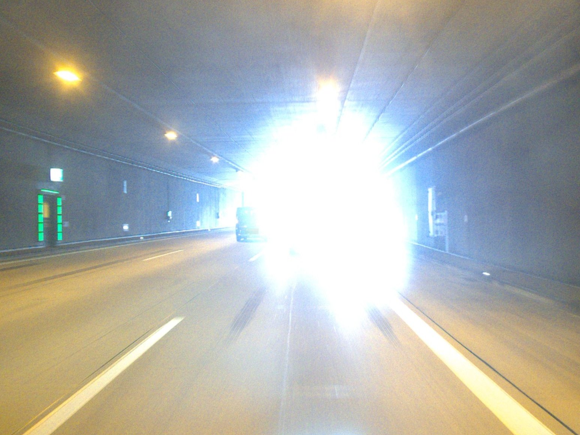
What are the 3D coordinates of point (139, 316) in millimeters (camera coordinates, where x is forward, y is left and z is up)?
(9340, 2300, -1441)

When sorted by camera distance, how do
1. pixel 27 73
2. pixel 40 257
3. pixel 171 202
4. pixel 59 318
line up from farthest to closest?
pixel 171 202 > pixel 40 257 > pixel 27 73 > pixel 59 318

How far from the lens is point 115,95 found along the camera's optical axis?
57.9 feet

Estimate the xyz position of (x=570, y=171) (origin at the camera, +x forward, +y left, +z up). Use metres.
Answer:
(12.09, -5.70, 0.89)

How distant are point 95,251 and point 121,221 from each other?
8875mm

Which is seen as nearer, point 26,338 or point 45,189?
point 26,338

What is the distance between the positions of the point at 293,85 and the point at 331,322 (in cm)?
985

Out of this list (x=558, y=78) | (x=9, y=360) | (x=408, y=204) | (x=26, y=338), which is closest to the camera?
(x=9, y=360)

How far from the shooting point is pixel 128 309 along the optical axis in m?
10.1

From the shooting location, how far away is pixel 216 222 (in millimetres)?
63627

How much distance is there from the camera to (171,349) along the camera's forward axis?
7.10 meters

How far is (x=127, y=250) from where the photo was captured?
26.7m

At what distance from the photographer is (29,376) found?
587 cm

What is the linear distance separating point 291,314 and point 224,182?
176 ft

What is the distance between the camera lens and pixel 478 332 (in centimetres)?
831

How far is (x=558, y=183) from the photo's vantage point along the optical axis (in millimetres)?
12760

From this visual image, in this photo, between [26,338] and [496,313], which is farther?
[496,313]

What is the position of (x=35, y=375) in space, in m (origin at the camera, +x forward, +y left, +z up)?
(5.92, 2.44, -1.45)

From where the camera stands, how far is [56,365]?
6283 millimetres

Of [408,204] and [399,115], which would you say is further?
[408,204]

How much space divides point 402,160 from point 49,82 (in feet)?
66.6

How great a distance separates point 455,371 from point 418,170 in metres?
23.9

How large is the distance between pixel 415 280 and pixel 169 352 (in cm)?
930
